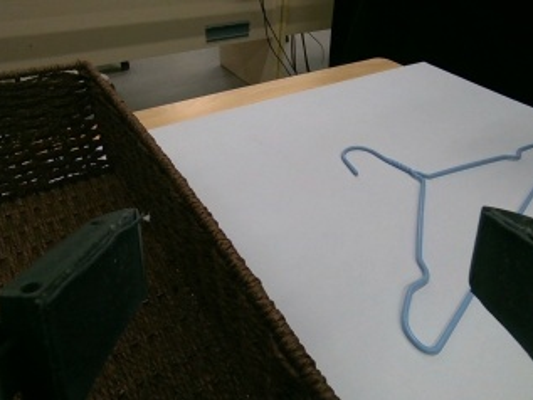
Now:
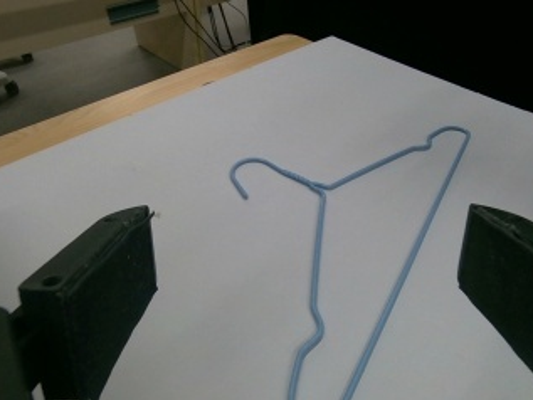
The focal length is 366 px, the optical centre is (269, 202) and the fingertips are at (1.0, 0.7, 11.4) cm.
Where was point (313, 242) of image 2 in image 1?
[416, 214]
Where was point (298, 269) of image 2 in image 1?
[404, 231]
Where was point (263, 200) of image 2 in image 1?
[370, 179]
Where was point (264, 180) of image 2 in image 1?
[371, 164]
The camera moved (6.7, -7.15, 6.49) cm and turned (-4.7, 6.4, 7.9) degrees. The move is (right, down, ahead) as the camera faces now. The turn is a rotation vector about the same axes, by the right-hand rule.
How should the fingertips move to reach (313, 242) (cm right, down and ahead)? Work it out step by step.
Match in image 1: (416, 214)
Lens distortion: small
With the camera's turn undone = (416, 214) rotated by (4.7, -6.4, -7.9) degrees = (369, 167)
Shift in y = 167 - 242 = -75 px
Pixels from centre = 167 - 202 = -35 px
Depth = (focal length * move down - pixels from centre * move ahead) / shift = (366 * (-7.15) - (-35) * 6.49) / (-75) = (-2616.9 - (-227.15)) / (-75) = -2389.75 / (-75) = 31.9 cm
Right of the camera = (x - centre x) * depth / focal length = (313 - 269) * 31.9 / 366 = 3.8 cm
Down from the camera = (y - centre y) * depth / focal length = (242 - 202) * 31.9 / 366 = 3.5 cm
Offset = (right, down, depth) - fingertips = (3.8, 3.5, 31.9) - (1.0, 0.7, 11.4) = (2.8, 2.8, 20.5) cm
Between the fingers? no
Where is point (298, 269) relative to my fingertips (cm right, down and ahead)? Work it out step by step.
Match in image 1: (404, 231)
Lens distortion: small
With the camera's turn undone = (404, 231) rotated by (4.7, -6.4, -7.9) degrees = (360, 185)
Shift in y = 185 - 269 = -84 px
Pixels from centre = 185 - 202 = -17 px
Depth = (focal length * move down - pixels from centre * move ahead) / shift = (366 * (-7.15) - (-17) * 6.49) / (-84) = (-2616.9 - (-110.33)) / (-84) = -2506.57 / (-84) = 29.8 cm
Right of the camera = (x - centre x) * depth / focal length = (298 - 269) * 29.8 / 366 = 2.4 cm
Down from the camera = (y - centre y) * depth / focal length = (269 - 202) * 29.8 / 366 = 5.5 cm
Offset = (right, down, depth) - fingertips = (2.4, 5.5, 29.8) - (1.0, 0.7, 11.4) = (1.4, 4.8, 18.4) cm
Between the fingers? no
